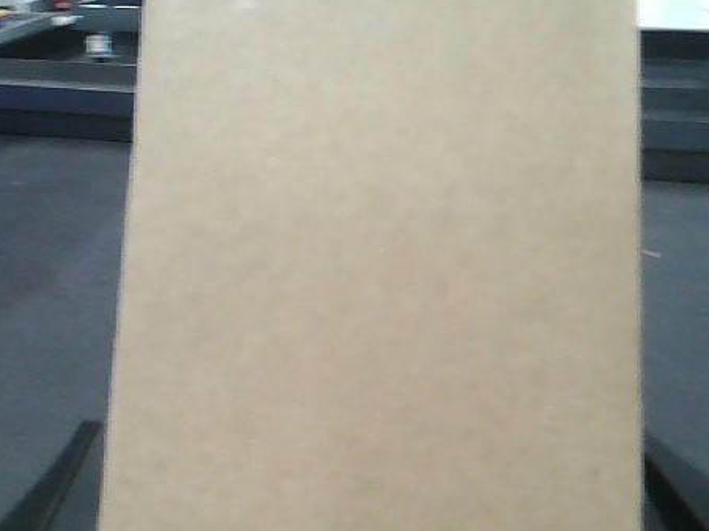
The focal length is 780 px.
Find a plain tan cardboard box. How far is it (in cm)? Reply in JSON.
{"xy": [376, 417], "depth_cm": 8.6}
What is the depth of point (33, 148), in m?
1.199
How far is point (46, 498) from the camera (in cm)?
10.7
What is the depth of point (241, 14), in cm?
9.1
